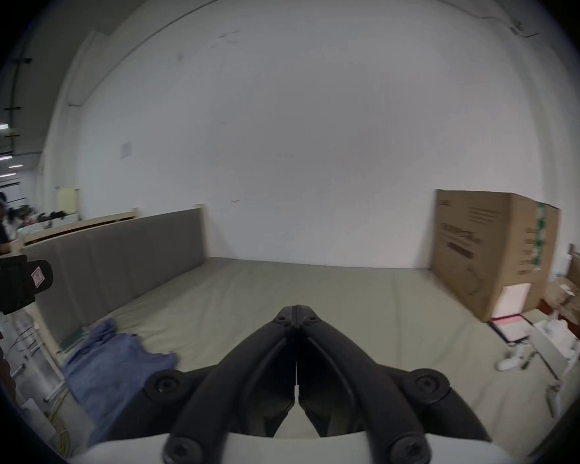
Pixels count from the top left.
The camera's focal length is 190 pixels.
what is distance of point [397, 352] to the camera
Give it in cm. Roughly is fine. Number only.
41

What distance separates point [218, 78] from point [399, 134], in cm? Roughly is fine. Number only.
131

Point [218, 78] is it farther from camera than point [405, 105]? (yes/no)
yes

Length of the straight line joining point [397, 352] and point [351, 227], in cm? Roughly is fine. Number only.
74

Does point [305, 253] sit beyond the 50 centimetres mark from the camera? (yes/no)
yes

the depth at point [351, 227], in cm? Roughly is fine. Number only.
105

